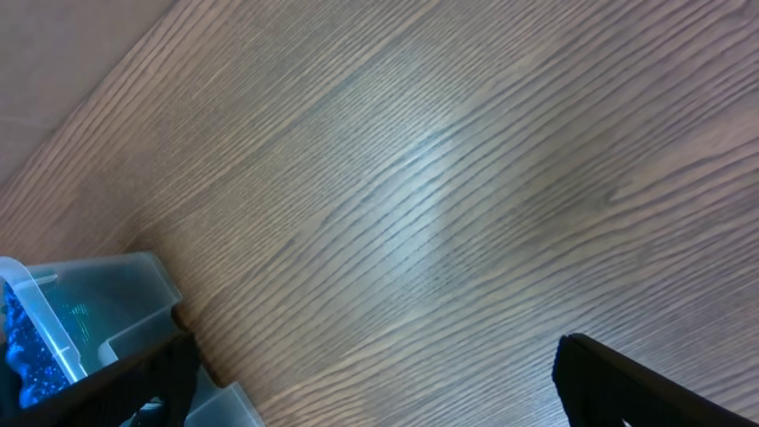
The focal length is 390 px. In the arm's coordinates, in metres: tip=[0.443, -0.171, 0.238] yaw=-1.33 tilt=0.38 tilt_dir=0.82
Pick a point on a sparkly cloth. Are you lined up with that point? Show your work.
Sparkly cloth: at (30, 359)
Where the gripper would land: (438, 221)
Offset right in the picture ≈ -0.311 m
Offset up in the picture ≈ -0.107 m
Picture right, in the arm's axes = (cos(yaw), sin(yaw)) = (cos(-1.33), sin(-1.33)) = (0.238, -0.971)
Picture up, in the arm's axes = (-sin(yaw), cos(yaw)) = (0.971, 0.238)
Move = offset right * picture right + offset up * picture up = -0.311 * (0.238, -0.971) + (-0.107) * (0.971, 0.238) = (-0.178, 0.277) m
New position = tip + move = (0.443, -0.171) + (-0.178, 0.277) = (0.265, 0.106) m
Length of the move = sqrt((-0.178)^2 + 0.277^2) = 0.329 m
Lined up (within 0.02 m)? 0.329 >= 0.02, so no
